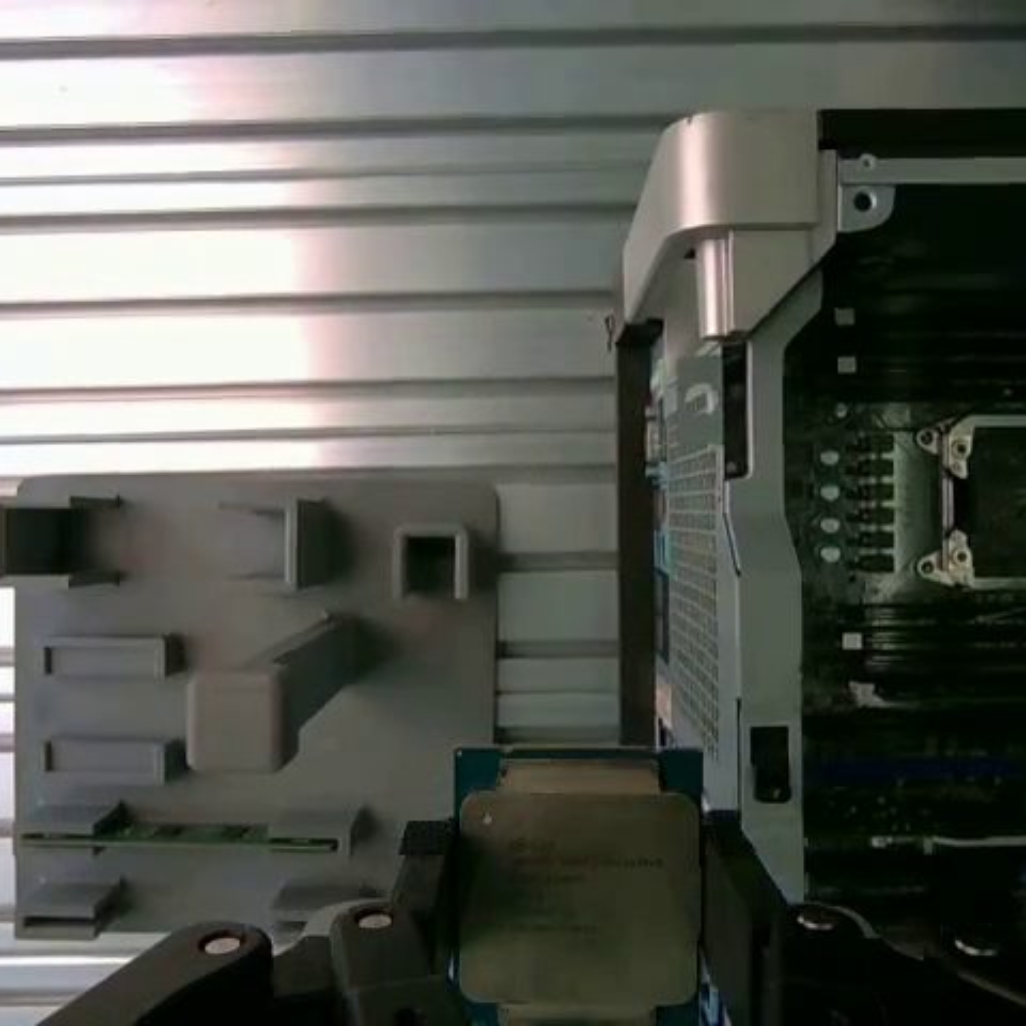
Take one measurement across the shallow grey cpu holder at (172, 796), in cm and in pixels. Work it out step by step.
Physical size ≈ 21.6 cm
Opposite edges: (18, 707), (493, 698)
Size in the image = sqrt((493 - 18)^2 + (707 - 698)^2) = 475 px
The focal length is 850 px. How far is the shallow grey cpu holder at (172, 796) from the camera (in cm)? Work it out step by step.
Depth = focal length * physical size / size in the image = 850 * 21.6 / 475 = 38.7 cm
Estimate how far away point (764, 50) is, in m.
0.386
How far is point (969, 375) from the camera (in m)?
0.363
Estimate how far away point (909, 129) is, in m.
0.214
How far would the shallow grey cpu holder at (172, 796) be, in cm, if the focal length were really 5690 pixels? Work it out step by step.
Depth = focal length * physical size / size in the image = 5690 * 21.6 / 475 = 258.7 cm
